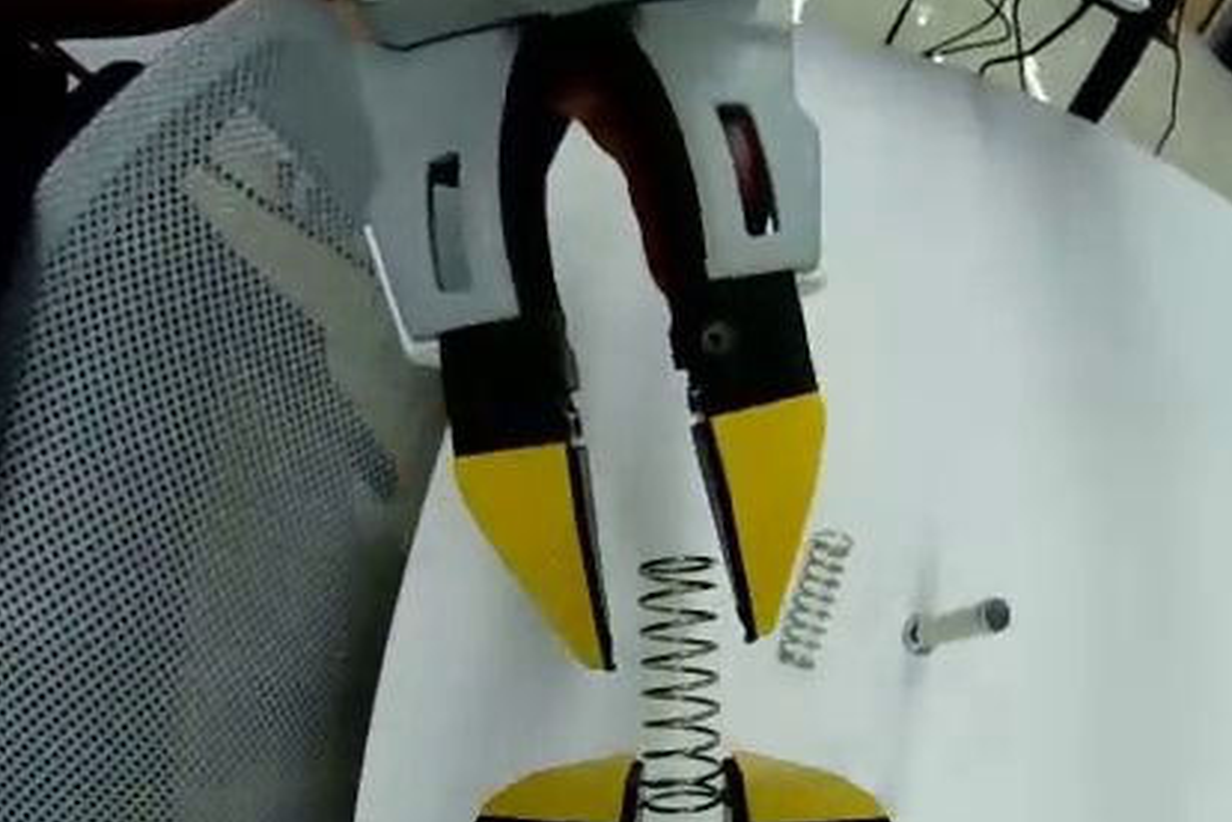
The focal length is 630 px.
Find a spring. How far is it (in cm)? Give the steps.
Pixel: (810, 603)
Opposite edges: (791, 666), (836, 530)
Size in the image = sqrt((836 - 791)^2 + (666 - 530)^2) = 143 px
True size ≈ 5.6 cm
Depth = focal length * true size / size in the image = 630 * 5.6 / 143 = 24.7 cm
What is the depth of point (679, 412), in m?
0.256
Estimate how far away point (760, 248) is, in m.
0.104
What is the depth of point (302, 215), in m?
0.194
